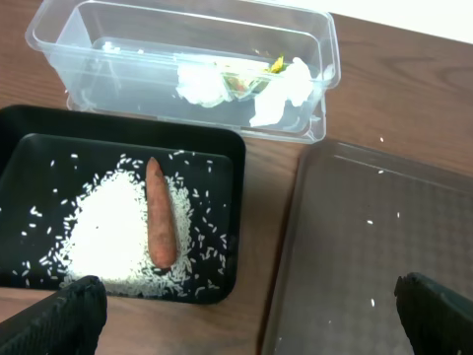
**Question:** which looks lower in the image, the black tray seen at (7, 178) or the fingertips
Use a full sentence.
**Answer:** The fingertips are lower in the image.

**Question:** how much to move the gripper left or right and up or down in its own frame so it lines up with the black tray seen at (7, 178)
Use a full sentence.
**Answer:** The sideways and vertical offset from the gripper's axis to the black tray seen at (7, 178) is 10.2 inches left and 3.1 inches down.

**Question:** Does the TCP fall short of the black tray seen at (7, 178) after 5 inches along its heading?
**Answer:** yes

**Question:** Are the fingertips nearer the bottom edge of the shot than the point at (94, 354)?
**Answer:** No.

